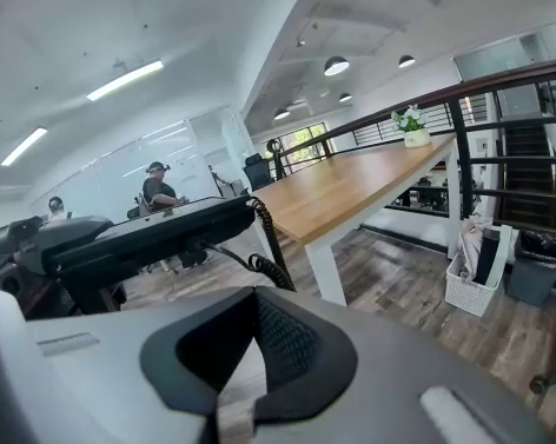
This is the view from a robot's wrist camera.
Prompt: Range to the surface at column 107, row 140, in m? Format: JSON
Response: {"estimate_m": 2.29}

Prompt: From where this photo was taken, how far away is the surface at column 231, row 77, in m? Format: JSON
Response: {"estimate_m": 2.81}

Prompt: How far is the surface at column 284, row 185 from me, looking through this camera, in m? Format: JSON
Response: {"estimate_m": 1.11}

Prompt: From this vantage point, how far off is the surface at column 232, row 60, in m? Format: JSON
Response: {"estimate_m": 2.41}

